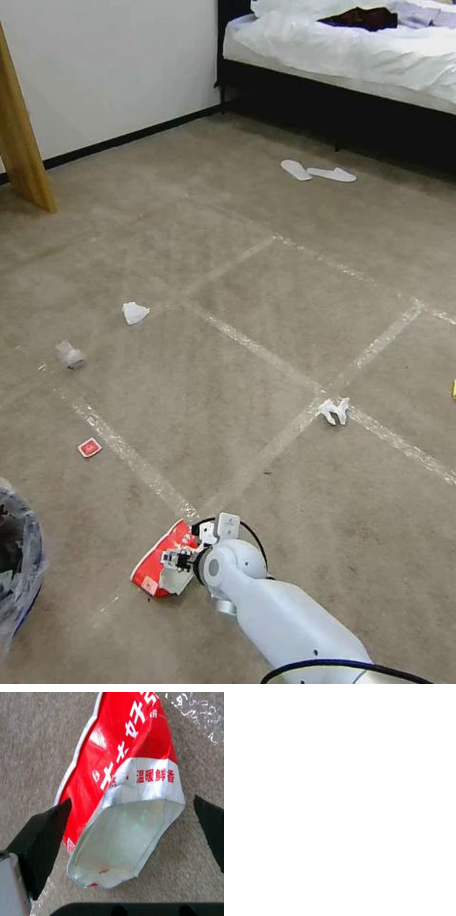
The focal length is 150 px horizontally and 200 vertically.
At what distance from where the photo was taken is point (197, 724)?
13.0 centimetres

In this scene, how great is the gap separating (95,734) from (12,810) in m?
0.179

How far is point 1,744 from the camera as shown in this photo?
0.248 metres

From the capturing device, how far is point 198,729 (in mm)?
130

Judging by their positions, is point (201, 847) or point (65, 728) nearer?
point (201, 847)

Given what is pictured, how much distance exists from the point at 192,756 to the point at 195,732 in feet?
0.052

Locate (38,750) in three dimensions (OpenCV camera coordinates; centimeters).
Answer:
(-10.1, -5.6, 21.6)

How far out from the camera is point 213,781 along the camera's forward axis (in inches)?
5.05

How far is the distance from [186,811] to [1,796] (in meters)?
0.280

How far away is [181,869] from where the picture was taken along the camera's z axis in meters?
0.147

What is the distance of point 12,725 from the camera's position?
0.234 meters

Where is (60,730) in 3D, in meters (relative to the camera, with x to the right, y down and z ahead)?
(-0.065, -0.070, 0.196)

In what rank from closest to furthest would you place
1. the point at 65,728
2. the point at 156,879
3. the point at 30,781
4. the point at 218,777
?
the point at 218,777, the point at 156,879, the point at 65,728, the point at 30,781

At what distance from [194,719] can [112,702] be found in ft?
0.249

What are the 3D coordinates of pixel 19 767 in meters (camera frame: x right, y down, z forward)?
(-0.139, -0.041, 0.237)

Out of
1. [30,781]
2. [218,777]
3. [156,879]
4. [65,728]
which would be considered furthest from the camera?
[30,781]

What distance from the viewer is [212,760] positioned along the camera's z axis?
0.127 metres

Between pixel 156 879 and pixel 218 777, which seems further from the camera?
pixel 156 879

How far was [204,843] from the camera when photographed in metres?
0.136

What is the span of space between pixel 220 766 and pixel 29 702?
23.9 cm

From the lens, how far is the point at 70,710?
0.187 metres

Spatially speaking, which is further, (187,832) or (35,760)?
(35,760)

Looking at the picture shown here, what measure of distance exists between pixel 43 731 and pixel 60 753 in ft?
0.119
